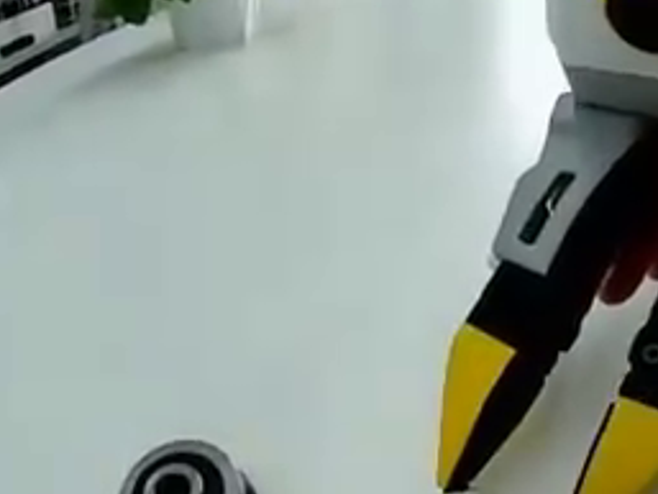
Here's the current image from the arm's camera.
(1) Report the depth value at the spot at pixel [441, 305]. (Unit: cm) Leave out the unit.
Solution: 21.8
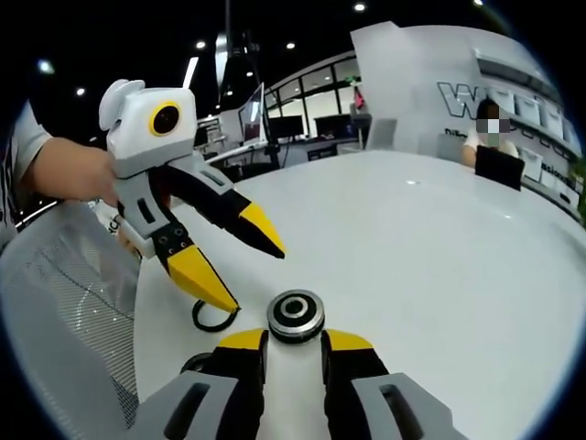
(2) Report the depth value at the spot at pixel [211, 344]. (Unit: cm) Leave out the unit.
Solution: 12.8
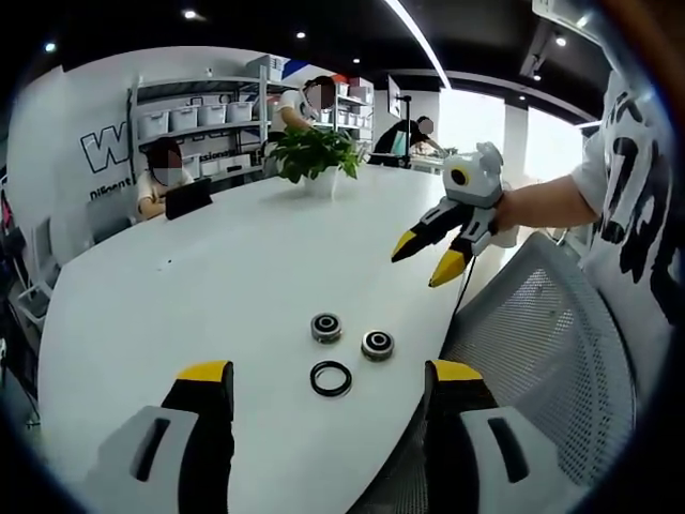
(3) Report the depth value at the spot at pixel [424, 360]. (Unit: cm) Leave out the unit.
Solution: 26.0
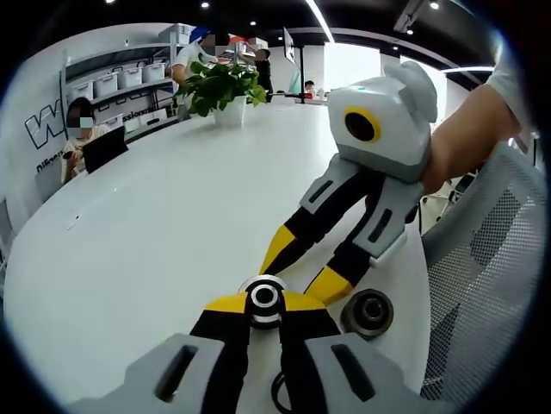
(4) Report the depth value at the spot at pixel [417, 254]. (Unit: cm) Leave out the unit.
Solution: 16.4
